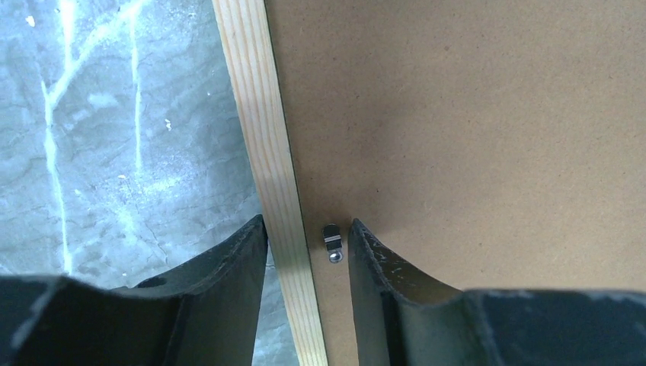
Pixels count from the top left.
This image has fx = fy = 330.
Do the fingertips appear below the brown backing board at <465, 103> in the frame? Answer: Yes.
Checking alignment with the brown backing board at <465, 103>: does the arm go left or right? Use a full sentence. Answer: With respect to the fingers, the brown backing board at <465, 103> is located on the right.
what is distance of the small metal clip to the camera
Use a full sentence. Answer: The range from the camera to the small metal clip is 10.4 cm.
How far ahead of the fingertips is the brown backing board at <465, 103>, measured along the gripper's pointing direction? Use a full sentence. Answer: Moving straight along its axis, the tool tip reaches the level of the brown backing board at <465, 103> after 3.5 cm.
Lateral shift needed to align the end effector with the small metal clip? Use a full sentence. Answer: The horizontal offset in the image from the tool tip to the small metal clip is 1.0 cm right.
